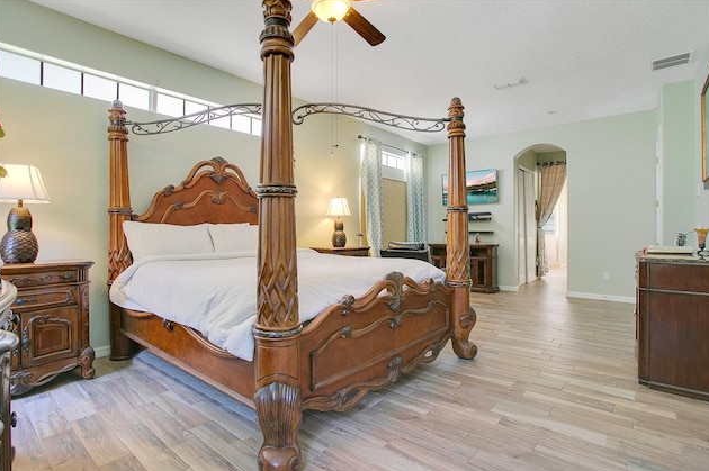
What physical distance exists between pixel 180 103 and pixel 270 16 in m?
2.70

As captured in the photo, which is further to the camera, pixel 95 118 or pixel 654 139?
pixel 654 139

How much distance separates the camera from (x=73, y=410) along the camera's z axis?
2.11m

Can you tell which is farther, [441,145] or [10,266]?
[441,145]

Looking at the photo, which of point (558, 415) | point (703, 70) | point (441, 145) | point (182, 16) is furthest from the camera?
point (441, 145)

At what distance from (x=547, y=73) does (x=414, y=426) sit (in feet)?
12.9

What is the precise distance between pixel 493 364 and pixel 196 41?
12.4ft

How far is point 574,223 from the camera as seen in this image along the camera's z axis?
5.63 metres

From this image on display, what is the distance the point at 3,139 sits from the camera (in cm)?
262

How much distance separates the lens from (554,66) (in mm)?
3842

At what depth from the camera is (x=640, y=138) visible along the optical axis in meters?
5.12

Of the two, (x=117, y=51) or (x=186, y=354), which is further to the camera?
(x=117, y=51)

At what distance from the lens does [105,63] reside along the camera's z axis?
3108 mm

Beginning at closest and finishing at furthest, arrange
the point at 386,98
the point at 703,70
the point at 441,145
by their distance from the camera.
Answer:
the point at 703,70, the point at 386,98, the point at 441,145

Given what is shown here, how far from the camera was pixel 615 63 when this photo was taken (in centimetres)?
376

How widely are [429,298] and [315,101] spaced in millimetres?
3299

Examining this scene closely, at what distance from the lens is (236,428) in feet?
6.34

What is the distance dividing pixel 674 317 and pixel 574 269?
11.8 feet

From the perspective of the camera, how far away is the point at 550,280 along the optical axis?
7543 mm

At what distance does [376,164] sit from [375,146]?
0.30m

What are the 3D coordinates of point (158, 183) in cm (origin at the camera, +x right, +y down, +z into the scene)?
(-188, -50, 345)

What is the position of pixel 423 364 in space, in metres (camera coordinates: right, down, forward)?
(0.55, 1.03, 2.85)

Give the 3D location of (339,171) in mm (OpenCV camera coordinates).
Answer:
(-227, -960, 5387)
